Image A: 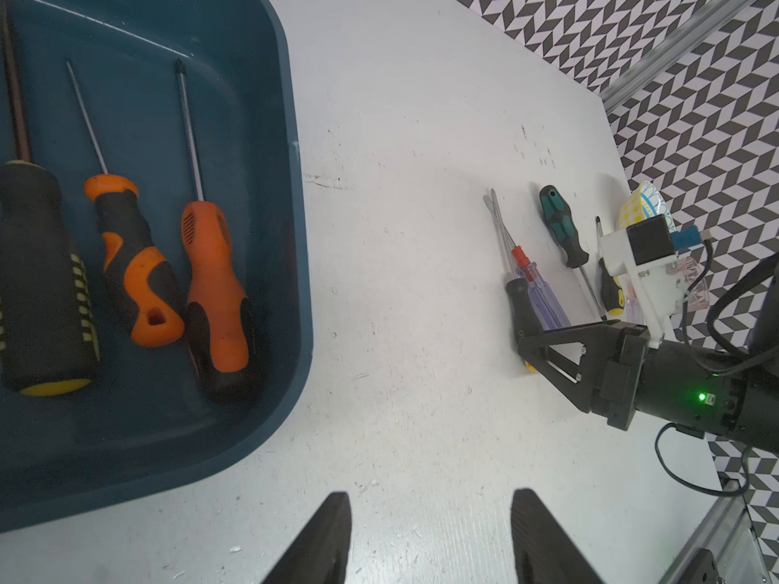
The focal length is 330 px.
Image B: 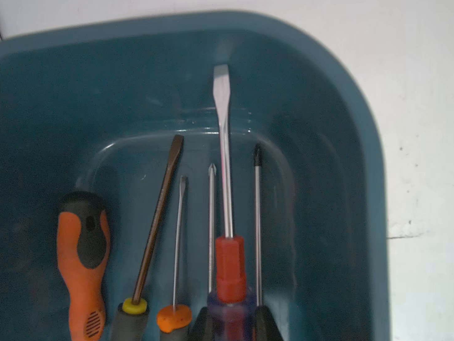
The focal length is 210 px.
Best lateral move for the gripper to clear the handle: right.
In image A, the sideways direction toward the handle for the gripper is right.
